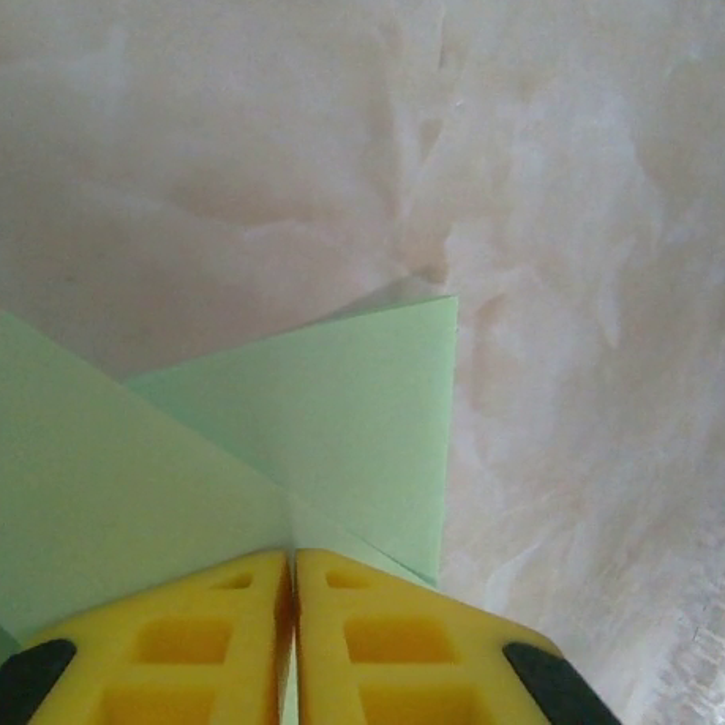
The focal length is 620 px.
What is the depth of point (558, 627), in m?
0.166
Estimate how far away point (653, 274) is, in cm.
14.9
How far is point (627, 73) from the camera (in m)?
0.120
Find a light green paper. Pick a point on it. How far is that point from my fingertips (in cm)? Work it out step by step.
Where the fingertips would meet: at (287, 578), depth ≈ 9.4 cm
Light green paper: at (335, 408), depth ≈ 9.0 cm
Ahead = object depth - fingertip depth = 9.0 - 9.4 = -0.4 cm
Right of the fingertips ≈ 0.7 cm
Down from the fingertips ≈ -2.6 cm
Straight-line distance = √(ahead² + right² + down²) = √((-0.4)² + 0.7² + (-2.6)²) = 2.7 cm
